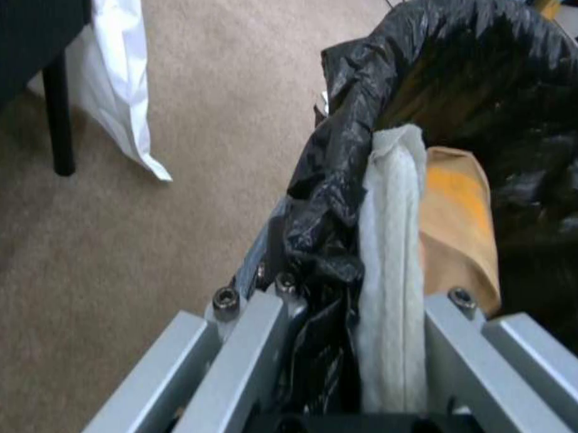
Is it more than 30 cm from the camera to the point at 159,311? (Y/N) Y.
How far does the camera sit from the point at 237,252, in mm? 538 mm.
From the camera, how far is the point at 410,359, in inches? 3.3 in.
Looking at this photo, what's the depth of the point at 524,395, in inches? 2.3 in.
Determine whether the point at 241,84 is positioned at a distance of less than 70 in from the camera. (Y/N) Y.
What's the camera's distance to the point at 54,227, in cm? 42.3 cm.
